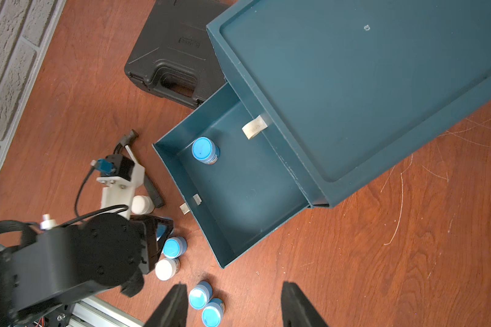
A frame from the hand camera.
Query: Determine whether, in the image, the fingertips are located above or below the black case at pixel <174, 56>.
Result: below
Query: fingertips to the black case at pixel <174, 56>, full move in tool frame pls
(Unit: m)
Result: 0.12 left, 0.11 up and 0.37 forward
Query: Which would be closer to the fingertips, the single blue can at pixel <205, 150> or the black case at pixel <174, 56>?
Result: single blue can
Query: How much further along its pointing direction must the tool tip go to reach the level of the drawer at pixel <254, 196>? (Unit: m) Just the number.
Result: 0.22
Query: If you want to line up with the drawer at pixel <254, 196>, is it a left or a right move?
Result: right
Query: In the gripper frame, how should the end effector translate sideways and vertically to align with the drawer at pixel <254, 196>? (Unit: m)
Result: 0.02 right and 0.08 down
